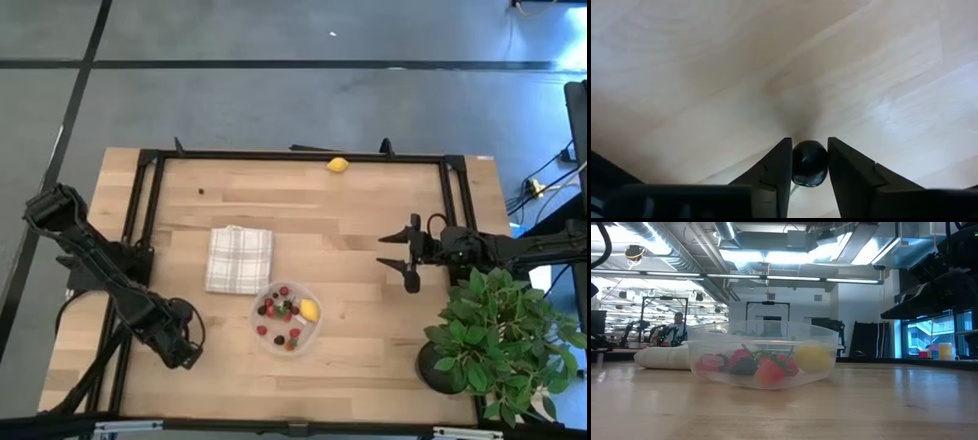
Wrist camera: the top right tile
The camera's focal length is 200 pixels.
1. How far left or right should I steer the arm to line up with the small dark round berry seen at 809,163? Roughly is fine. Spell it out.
right by two millimetres
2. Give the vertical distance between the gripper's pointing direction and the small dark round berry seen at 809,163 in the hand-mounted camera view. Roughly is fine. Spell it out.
down by five millimetres
